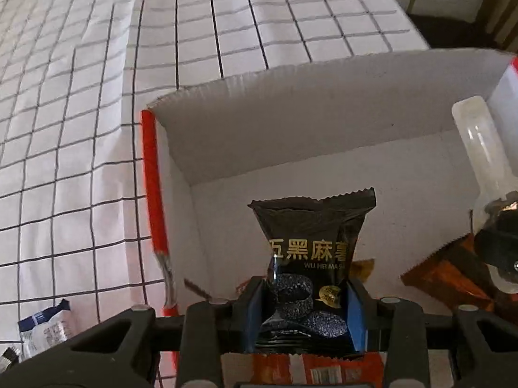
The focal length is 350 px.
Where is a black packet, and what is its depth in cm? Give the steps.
Pixel: (311, 236)
Opposite edges: (311, 198), (321, 351)
Size in the image = sqrt((321 - 311)^2 + (351 - 198)^2) = 153 px
True size ≈ 6.2 cm
Depth = focal length * true size / size in the image = 350 * 6.2 / 153 = 14.2 cm
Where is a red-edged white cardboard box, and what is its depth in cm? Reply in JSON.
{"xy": [335, 127], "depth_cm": 27.3}
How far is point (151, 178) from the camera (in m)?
0.18
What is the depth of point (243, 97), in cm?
21.5
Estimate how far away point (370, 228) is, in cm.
28.3
